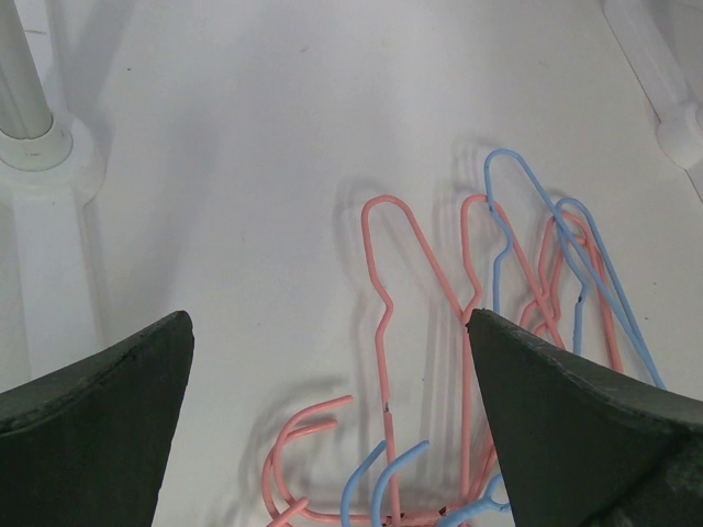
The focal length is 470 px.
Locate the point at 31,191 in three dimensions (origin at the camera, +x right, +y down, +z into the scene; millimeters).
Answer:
(-167, -37, 238)

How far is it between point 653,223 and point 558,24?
0.221m

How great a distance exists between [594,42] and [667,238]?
0.714ft

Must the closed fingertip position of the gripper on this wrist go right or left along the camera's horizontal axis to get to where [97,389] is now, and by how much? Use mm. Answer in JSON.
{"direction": "left", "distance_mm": 42}

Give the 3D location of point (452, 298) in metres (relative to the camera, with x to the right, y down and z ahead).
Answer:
(0.063, 0.022, 0.302)

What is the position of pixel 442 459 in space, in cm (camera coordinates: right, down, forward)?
(5.0, 10.8, 26.0)

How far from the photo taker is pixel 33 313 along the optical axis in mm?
219

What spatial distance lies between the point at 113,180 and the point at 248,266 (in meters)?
0.096

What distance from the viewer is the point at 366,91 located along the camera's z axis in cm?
36.0

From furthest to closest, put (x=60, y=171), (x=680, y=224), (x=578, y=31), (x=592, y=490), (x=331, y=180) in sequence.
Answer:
(x=578, y=31) > (x=680, y=224) > (x=331, y=180) > (x=60, y=171) > (x=592, y=490)

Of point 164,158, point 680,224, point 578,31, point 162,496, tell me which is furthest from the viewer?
point 578,31

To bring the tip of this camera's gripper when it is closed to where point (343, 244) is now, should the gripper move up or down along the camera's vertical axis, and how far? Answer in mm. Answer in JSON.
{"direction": "up", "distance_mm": 31}

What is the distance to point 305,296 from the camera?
0.913ft

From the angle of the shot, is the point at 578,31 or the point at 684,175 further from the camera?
the point at 578,31

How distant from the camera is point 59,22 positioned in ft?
1.026

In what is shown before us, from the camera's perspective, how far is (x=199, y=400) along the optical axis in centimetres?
23.9

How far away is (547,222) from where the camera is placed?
0.353 meters

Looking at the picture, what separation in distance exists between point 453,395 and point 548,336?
0.269ft

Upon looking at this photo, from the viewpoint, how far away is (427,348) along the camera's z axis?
0.936 feet

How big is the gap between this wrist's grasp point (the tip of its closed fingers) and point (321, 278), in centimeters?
13.8

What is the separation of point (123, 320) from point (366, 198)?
0.167 metres

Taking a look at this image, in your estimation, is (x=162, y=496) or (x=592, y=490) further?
(x=162, y=496)

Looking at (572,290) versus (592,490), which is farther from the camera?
(572,290)

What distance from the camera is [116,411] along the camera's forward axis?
3.73 inches

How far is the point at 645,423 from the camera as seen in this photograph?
67 mm

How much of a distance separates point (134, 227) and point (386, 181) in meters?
0.165

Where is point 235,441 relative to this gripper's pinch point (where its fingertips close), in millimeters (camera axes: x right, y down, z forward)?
(-52, 72, 86)
